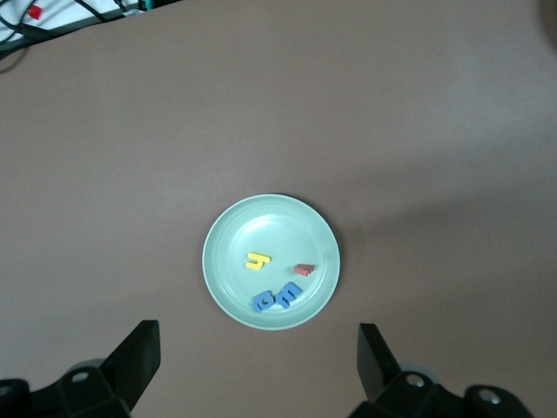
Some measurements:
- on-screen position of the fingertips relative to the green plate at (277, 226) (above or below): Below.
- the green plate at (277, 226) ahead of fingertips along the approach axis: 34 centimeters.
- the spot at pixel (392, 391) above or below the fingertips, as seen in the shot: Below.
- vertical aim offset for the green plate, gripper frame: 1 centimeter up.
